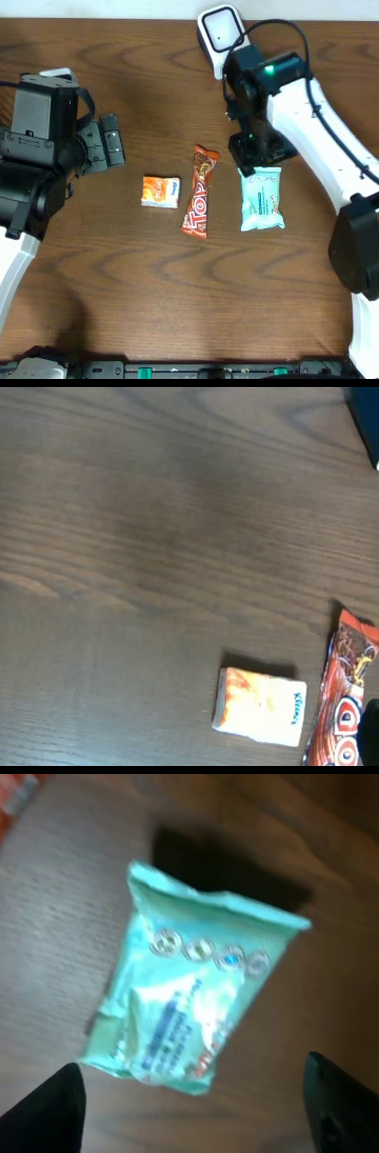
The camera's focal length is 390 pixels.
[INFO] the spot at column 23, row 604 distance to camera (cm): 35.4
[INFO] the spot at column 233, row 686 or the spot at column 37, row 439 in front: spot at column 233, row 686
[INFO] depth reading for the spot at column 48, row 614 (cm): 35.5
[INFO] measured distance the spot at column 283, row 492 to the orange packet at pixel column 263, row 706 (cm): 22.3
[INFO] lens-to-orange packet at pixel column 263, row 706 distance (cm): 32.9
[INFO] depth at the spot at column 75, row 435 (cm): 40.6
